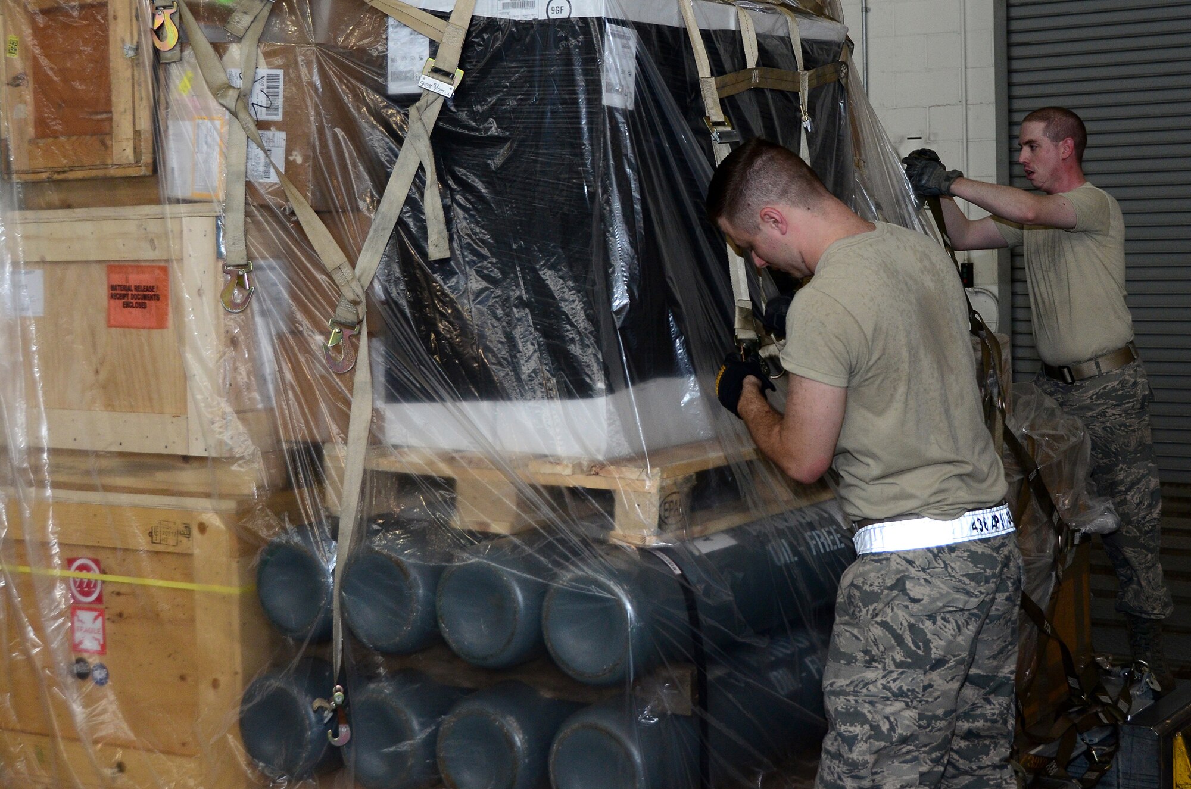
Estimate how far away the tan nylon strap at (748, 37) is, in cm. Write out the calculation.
Opposite edges: (742, 7), (754, 68)
Physical size ~ 14.9 cm
Size in pixels = sqrt((754 - 742)**2 + (68 - 7)**2) = 62 px
Focal length ~ 1080 px
Depth = focal length * physical size / size in pixels = 1080 * 14.9 / 62 = 259.5 cm
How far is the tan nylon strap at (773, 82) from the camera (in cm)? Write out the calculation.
Opposite edges: (715, 84), (846, 73)
Physical size ~ 32.9 cm
Size in pixels = sqrt((846 - 715)**2 + (84 - 73)**2) = 131 px
Depth = focal length * physical size / size in pixels = 1080 * 32.9 / 131 = 271.2 cm
